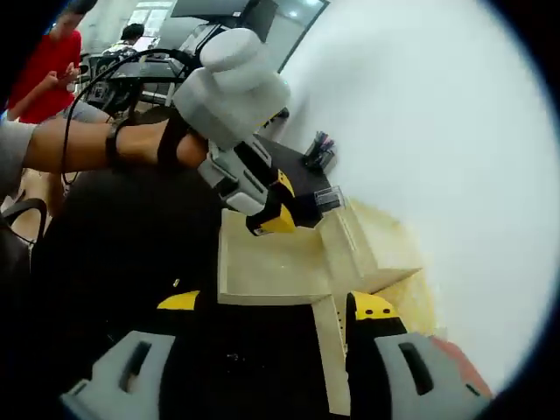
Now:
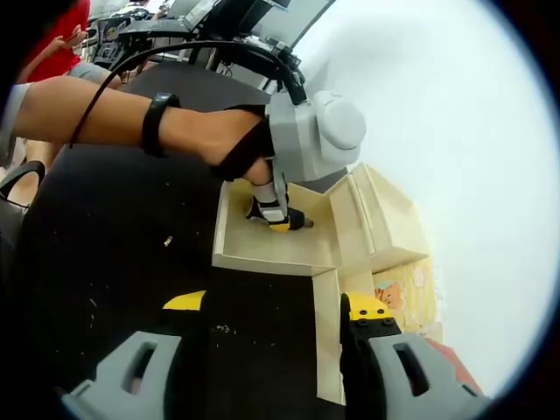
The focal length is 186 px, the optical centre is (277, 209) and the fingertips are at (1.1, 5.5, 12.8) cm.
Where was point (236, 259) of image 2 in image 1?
[240, 296]
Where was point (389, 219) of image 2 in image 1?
[376, 240]
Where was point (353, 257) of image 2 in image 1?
[347, 282]
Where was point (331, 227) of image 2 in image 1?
[323, 258]
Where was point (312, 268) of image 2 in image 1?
[310, 296]
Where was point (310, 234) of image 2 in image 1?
[304, 266]
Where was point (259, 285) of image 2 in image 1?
[262, 317]
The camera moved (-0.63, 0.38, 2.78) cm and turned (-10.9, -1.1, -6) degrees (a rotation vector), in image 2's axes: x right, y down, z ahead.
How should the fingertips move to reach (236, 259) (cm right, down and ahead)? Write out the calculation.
Same point in image 1: (240, 296)
Lens distortion: small
Corrected for the turn = (240, 296) rotated by (10.9, 1.1, 6) degrees = (239, 252)
Shift in y = 252 - 259 = -7 px, too small to triangulate
Estimated depth: about 18.4 cm
Right of the camera: about -4.2 cm
Down from the camera: about 5.1 cm
From the fingertips = (right, down, depth) - fingertips = (-4.2, 5.1, 18.4) - (1.1, 5.5, 12.8) = (-5.3, -0.4, 5.6) cm
If I closed now, would that point be between the fingertips? no
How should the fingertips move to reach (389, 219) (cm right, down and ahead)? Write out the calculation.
Same point in image 1: (376, 240)
Lens distortion: too large to triangulate
Estimated depth: about 20.7 cm
Right of the camera: about 14.4 cm
Down from the camera: about 1.2 cm
From the fingertips = (right, down, depth) - fingertips = (14.4, 1.2, 20.7) - (1.1, 5.5, 12.8) = (13.3, -4.3, 7.9) cm
If I closed now, would that point be between the fingertips? no
